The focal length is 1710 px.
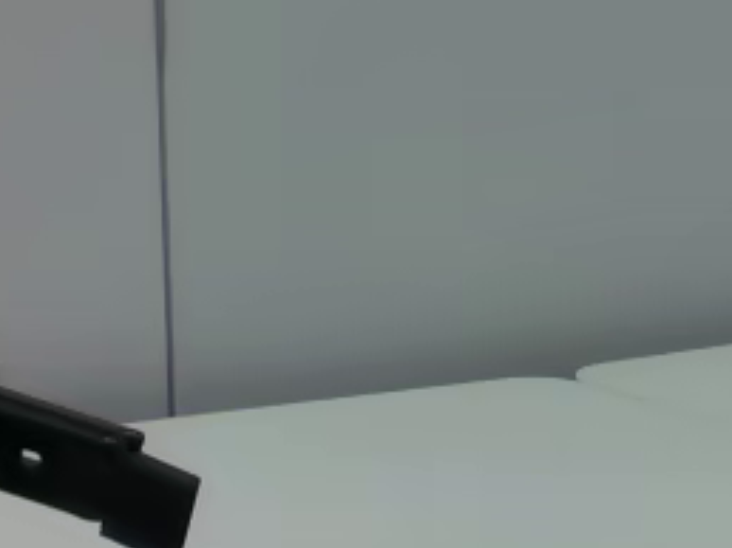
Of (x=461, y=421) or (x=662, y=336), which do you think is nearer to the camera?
(x=461, y=421)

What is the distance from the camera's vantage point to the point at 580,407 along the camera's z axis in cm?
86.1

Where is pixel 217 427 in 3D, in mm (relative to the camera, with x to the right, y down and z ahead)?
(-71, 73, 828)

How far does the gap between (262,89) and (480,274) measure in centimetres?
17.1

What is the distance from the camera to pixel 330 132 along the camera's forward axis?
931 millimetres

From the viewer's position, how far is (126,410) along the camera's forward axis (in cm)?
89.8

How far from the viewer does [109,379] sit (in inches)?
35.23

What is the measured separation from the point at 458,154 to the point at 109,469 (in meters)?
0.527

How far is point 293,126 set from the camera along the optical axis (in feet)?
3.022

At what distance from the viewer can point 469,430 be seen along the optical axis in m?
0.815

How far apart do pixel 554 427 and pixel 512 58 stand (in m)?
0.250

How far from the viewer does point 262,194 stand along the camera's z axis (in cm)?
91.8

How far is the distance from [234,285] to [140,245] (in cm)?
5.6

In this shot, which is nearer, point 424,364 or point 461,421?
point 461,421

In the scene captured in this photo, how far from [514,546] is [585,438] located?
6.72 inches

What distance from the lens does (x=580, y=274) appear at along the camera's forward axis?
1013 millimetres

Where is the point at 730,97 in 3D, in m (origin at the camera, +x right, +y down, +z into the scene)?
(0.224, -0.108, 1.043)

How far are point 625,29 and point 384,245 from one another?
0.198 meters

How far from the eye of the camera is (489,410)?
0.857 metres

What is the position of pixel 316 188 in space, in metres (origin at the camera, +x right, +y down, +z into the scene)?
(-0.027, -0.046, 0.932)
